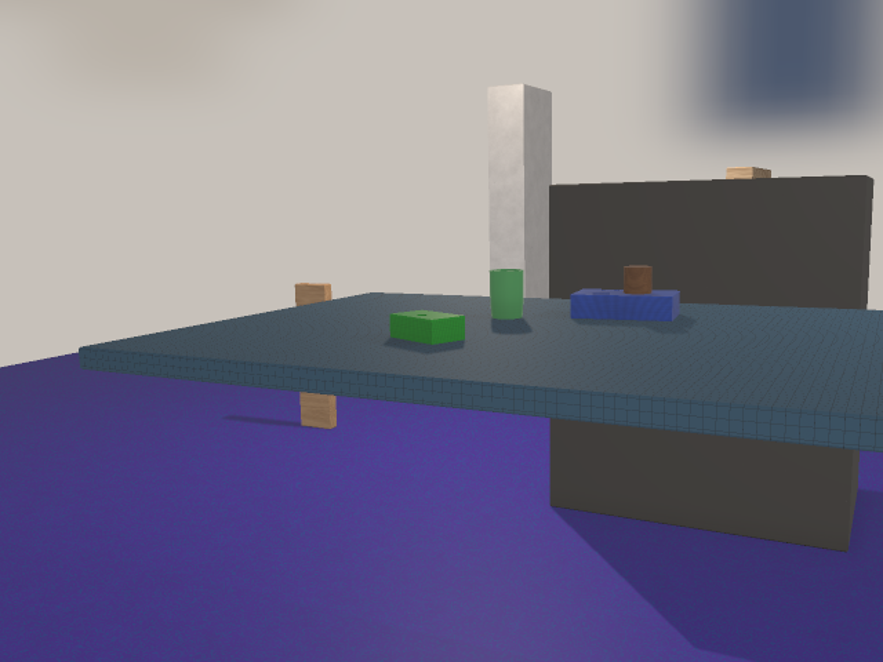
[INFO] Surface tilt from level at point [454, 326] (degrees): 90
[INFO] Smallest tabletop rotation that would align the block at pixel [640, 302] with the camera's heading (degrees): 67
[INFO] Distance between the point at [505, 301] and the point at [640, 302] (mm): 199
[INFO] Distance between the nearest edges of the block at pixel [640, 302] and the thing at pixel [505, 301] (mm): 72
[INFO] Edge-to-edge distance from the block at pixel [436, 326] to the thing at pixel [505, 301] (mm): 164
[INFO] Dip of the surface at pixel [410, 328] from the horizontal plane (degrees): 90
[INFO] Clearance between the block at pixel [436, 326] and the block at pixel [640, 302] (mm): 243
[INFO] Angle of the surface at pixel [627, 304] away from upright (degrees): 0
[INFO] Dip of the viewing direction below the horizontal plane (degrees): 9
